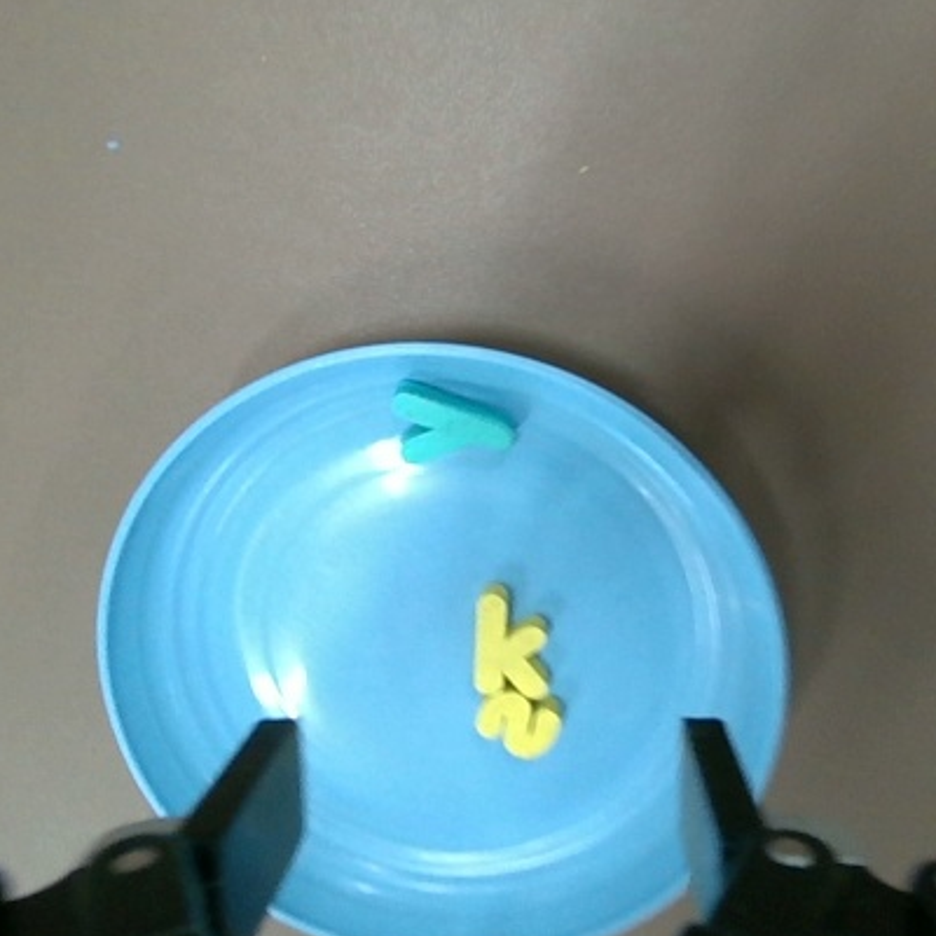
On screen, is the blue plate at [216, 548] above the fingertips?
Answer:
Yes.
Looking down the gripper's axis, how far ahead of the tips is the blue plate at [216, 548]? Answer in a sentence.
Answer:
In the gripper's forward direction, the gap from the tips to the blue plate at [216, 548] measures 11 cm.
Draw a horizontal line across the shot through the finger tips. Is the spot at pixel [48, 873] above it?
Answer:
No.
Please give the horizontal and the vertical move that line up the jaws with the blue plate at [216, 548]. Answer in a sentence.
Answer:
The in-plane displacement between the gripper axis and the blue plate at [216, 548] amounts to 9 cm to the left and 1 cm up.
